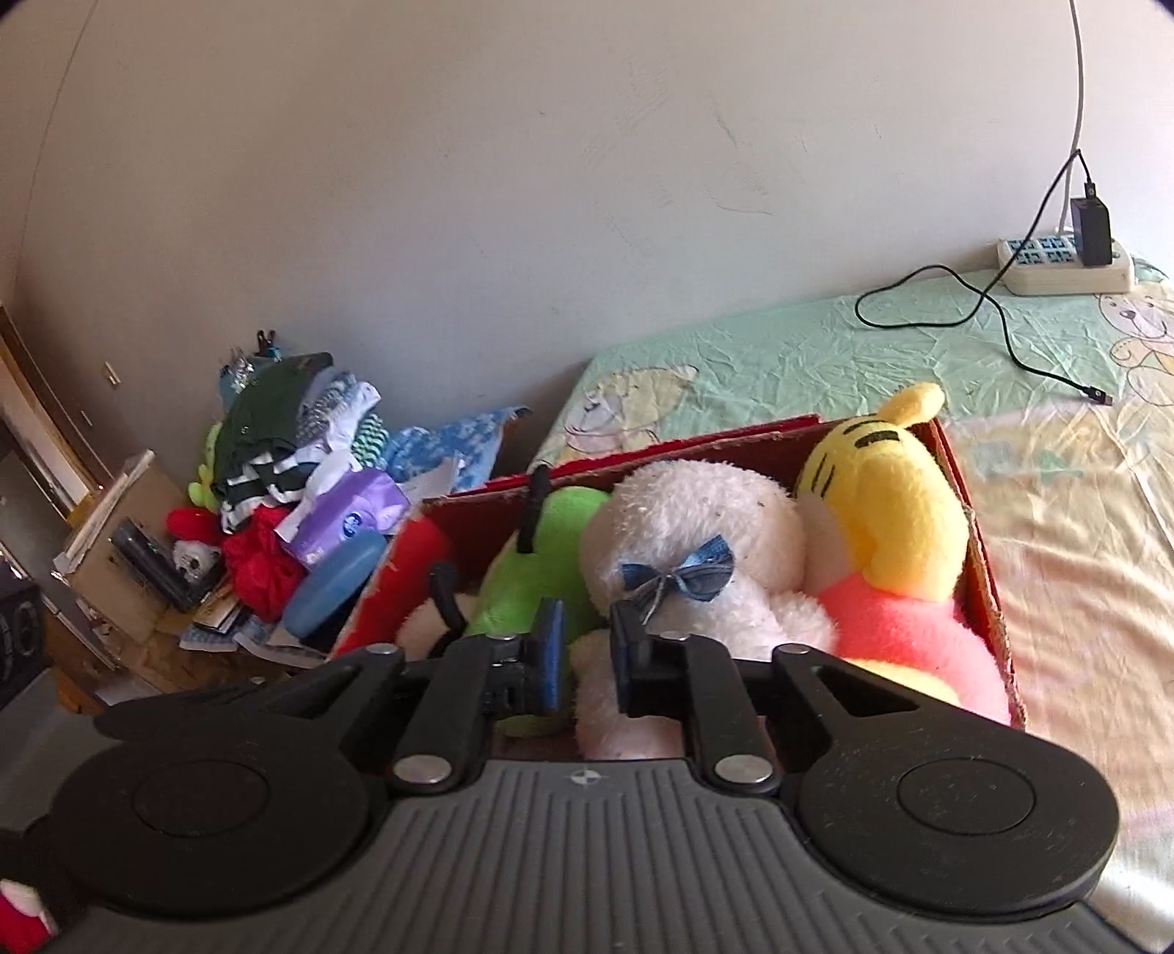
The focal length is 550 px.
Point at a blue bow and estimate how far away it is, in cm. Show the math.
Location: (703, 574)
Edge pixels: (630, 595), (733, 564)
Apparent size = √((733 - 630)² + (595 - 564)²) = 108 px
Actual size ≈ 3.4 cm
Distance from the camera = focal length × actual size / apparent size = 550 × 3.4 / 108 = 17.3 cm
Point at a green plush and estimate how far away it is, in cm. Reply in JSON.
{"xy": [519, 577], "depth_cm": 22.5}
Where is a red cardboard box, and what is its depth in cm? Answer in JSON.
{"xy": [467, 528], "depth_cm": 33.3}
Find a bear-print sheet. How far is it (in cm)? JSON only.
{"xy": [682, 385], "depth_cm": 57.0}
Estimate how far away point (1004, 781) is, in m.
0.043
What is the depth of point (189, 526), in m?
0.830
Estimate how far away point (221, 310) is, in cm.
88.9
